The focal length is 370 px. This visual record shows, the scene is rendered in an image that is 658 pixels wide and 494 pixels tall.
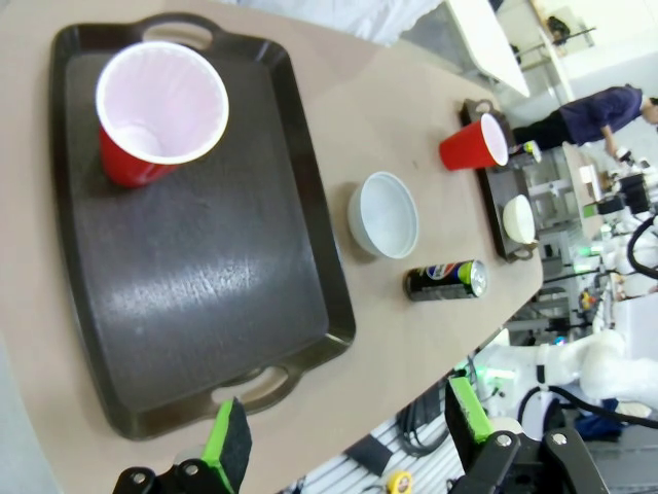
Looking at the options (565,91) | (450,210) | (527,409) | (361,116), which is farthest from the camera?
(565,91)

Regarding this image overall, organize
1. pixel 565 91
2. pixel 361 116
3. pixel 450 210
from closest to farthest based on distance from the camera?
pixel 361 116
pixel 450 210
pixel 565 91

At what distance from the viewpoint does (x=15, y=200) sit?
9.34 inches

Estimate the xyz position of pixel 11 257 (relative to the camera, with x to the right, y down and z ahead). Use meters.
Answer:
(-0.254, 0.002, 0.231)

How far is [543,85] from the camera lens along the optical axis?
9.670 feet

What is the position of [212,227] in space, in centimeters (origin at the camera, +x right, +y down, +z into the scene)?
(-11.1, -2.8, 36.9)

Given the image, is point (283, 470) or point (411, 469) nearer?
point (283, 470)

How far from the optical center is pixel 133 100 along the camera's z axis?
27.2 centimetres

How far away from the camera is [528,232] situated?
2.619 ft

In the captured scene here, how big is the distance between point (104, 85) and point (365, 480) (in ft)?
2.553

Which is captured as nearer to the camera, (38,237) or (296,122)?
(38,237)

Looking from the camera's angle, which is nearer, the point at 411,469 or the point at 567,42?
the point at 411,469

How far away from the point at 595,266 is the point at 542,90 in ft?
6.136

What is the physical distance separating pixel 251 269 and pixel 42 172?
23.4cm

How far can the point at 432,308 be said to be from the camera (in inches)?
22.88

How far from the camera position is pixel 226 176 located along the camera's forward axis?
15.21 inches

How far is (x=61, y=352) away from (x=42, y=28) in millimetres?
318

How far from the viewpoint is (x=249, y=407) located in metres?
0.364

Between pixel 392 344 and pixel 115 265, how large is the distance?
1.234ft

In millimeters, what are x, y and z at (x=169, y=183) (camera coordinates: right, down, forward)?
(-149, -70, 342)

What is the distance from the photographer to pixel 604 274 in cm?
217.0

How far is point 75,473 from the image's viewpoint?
234 millimetres

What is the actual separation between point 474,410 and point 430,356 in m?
0.472
